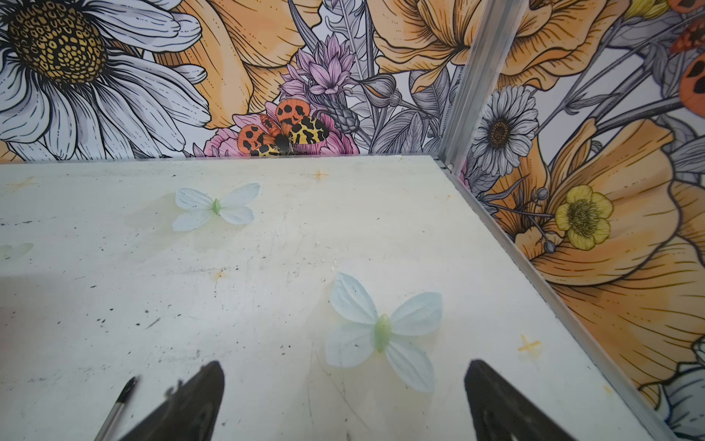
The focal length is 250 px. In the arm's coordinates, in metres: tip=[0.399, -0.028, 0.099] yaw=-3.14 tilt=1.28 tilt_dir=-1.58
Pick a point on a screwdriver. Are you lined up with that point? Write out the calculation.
Screwdriver: at (121, 401)
Where the gripper would land if it went straight down: (336, 430)
Error right in the image ≈ -0.144 m
Error up in the image ≈ 0.013 m
Image right, in the arm's axes = (cos(yaw), sin(yaw)) = (cos(-3.14), sin(-3.14)) = (-1.000, -0.002)
Image up, in the arm's axes = (-sin(yaw), cos(yaw)) = (0.002, -1.000)
Move = error right · image right + error up · image up = -0.144 · (-1.000, -0.002) + 0.013 · (0.002, -1.000) = (0.144, -0.013) m
New position = tip + move = (0.399, -0.028) + (0.144, -0.013) = (0.543, -0.041) m
Length of the move = √(0.144² + (-0.013)²) = 0.145 m
Lined up (within 0.02 m)? 0.145 ≥ 0.02, so no
